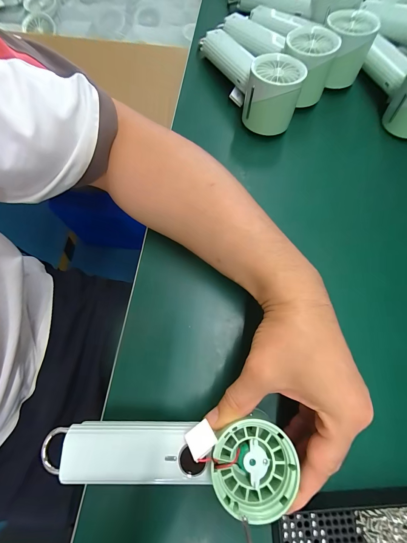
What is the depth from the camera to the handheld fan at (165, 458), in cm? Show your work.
Edges: (43, 467), (299, 467)
Physical span across the view ≈ 19.4 cm
Apparent span = 299 - 43 = 256 px
Focal length ≈ 250 px
Distance = focal length × physical span / apparent span = 250 × 19.4 / 256 = 18.9 cm
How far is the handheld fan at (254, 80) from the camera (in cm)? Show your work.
Edges: (199, 48), (302, 87)
Physical span across the view ≈ 13.9 cm
Apparent span = √((302 - 199)² + (87 - 48)²) = 110 px
Distance = focal length × physical span / apparent span = 250 × 13.9 / 110 = 31.6 cm
